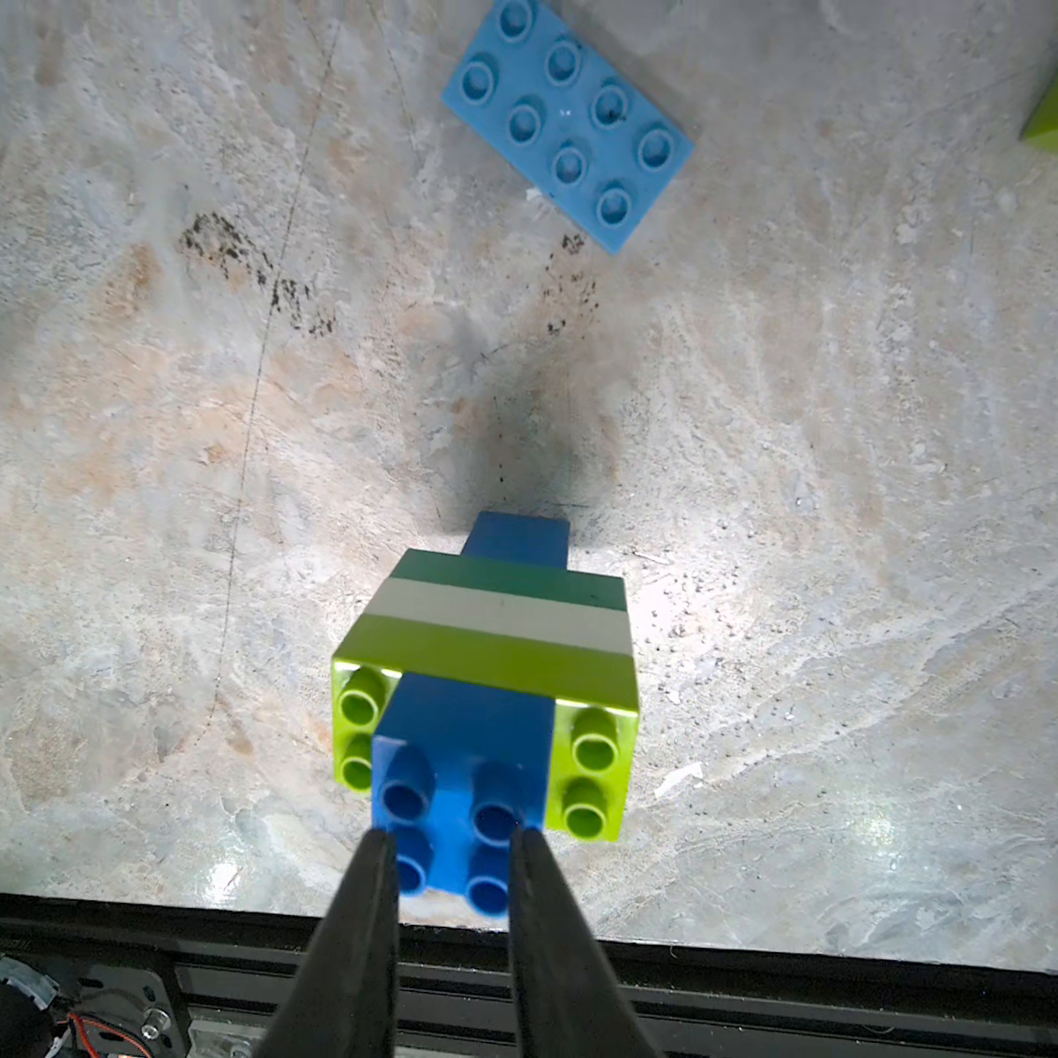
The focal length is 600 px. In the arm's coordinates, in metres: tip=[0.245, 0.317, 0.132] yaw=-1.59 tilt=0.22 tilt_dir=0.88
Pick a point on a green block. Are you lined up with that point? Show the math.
Green block: pixel (596, 736)
Spot straight below the gripper: (456, 816)
Gap right in the image ≈ 0.024 m
Gap up in the image ≈ 0.006 m
Image right, in the arm's axes = (cos(yaw), sin(yaw)) = (cos(-1.59), sin(-1.59)) = (-0.019, -1.000)
Image up, in the arm's axes = (-sin(yaw), cos(yaw)) = (1.000, -0.019)
Move = gap right * image right + gap up * image up = 0.024 * (-0.019, -1.000) + 0.006 * (1.000, -0.019) = (0.006, -0.024) m
New position = tip + move = (0.245, 0.317) + (0.006, -0.024) = (0.251, 0.293) m
Distance to move = sqrt(0.006^2 + (-0.024)^2) = 0.025 m
Lined up (within 0.02 m)? 0.025 >= 0.02, so no
